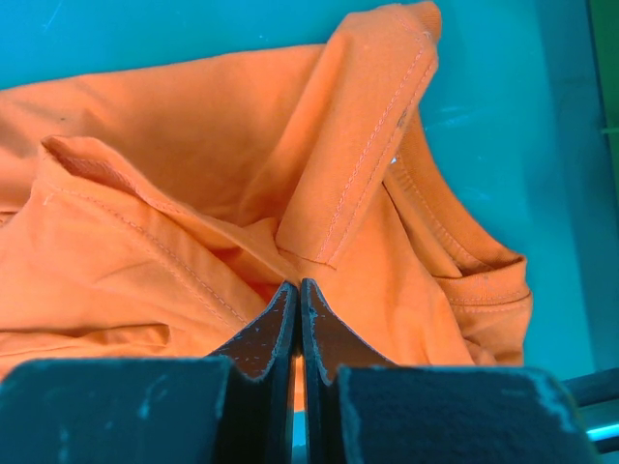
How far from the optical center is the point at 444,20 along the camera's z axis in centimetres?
20.0

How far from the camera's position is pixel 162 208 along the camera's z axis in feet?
0.576

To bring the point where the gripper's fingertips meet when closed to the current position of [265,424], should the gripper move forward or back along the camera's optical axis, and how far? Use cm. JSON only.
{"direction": "back", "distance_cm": 9.7}

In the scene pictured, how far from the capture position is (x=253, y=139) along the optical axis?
8.30 inches

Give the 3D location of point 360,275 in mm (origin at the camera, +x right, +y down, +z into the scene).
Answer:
(29, 23, 219)

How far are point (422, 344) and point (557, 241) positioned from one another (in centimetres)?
10.2

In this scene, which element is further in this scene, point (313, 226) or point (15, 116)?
point (15, 116)

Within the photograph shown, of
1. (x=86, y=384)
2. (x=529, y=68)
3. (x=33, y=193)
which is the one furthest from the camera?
(x=529, y=68)

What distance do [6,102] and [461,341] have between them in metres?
0.283

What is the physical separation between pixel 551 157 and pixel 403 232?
0.096 meters

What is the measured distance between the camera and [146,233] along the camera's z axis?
174 millimetres

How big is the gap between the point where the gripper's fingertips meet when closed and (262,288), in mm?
56

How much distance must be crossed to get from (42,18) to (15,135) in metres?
0.066

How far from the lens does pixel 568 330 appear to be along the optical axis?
233 mm

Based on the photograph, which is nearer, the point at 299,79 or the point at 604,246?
the point at 299,79

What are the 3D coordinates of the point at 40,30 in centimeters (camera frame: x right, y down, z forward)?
(-14.8, -11.3, 20.7)

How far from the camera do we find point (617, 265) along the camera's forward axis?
224mm

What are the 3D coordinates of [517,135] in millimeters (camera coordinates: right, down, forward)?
(117, -56, 210)

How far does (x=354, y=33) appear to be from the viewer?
0.559 feet

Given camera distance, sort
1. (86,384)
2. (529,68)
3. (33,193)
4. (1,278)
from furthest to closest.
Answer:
(1,278)
(529,68)
(33,193)
(86,384)

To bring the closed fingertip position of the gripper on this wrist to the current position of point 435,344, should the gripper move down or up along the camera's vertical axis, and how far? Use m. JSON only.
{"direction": "down", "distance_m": 0.040}

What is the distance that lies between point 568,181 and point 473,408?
0.232 metres

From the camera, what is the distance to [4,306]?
23.3 centimetres

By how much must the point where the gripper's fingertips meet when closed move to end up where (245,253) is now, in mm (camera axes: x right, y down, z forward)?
(-29, -11, 43)

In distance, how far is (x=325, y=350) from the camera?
0.080 metres

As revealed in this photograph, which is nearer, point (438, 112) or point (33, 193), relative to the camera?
point (33, 193)

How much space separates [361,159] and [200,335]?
13.4cm
